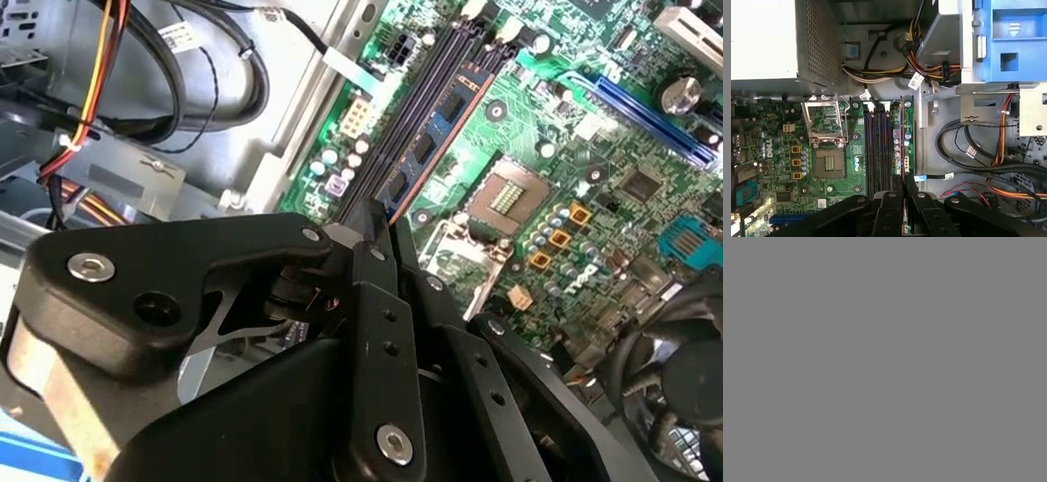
How far away does the CPU socket at (827, 163) sit from the point where this was shot?
Answer:
Depth: 10.7 in.
Report the point-to-point distance between the CPU socket at (827, 163) and the spot at pixel (817, 199).
Answer:
It comes to 2.2 in.
What's the depth of the spot at pixel (846, 14) in this frame?
Answer:
Approximately 9.5 in.
Looking at this photo, what's the depth of the spot at pixel (849, 87)?
Answer:
10.9 in from the camera.
Along the viewing direction, how far away is the spot at pixel (1008, 61)?
Answer:
It's 4.6 in away.
Order the spot at pixel (874, 10) and the spot at pixel (924, 92) by distance to the camera: which is closest?
Answer:
The spot at pixel (874, 10) is closest.
